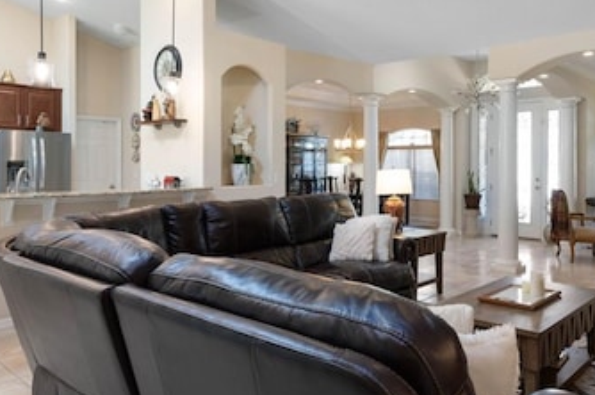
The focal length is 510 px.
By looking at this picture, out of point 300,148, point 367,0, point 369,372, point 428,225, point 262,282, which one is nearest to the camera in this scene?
point 369,372

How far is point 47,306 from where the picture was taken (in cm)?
174

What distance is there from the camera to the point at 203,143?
189 inches

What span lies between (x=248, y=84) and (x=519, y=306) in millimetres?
3816

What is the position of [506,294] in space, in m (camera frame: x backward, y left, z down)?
(-3.01, -1.24, 0.57)

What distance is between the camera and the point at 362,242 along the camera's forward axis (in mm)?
4129

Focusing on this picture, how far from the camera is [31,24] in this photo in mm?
6950

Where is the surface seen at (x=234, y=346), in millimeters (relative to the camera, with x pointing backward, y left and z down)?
(-1101, 131, 310)

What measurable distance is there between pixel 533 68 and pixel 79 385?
18.3 ft

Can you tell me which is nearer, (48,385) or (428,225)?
(48,385)

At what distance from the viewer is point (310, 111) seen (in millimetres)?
11219

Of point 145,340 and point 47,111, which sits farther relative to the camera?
point 47,111

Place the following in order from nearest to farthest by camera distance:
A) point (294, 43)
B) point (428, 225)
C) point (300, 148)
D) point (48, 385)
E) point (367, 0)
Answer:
point (48, 385), point (367, 0), point (294, 43), point (300, 148), point (428, 225)

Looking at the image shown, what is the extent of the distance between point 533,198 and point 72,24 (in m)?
7.68

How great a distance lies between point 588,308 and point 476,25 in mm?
3623

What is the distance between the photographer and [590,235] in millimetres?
6399

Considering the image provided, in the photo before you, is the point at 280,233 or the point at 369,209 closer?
the point at 280,233

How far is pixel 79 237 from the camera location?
5.97 feet

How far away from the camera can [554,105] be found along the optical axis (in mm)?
8262

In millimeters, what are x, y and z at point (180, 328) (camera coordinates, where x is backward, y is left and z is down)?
(-1225, 270, 303)

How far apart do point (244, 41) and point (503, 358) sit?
4.40 metres

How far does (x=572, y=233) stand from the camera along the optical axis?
6569 millimetres

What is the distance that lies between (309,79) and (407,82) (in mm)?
1672
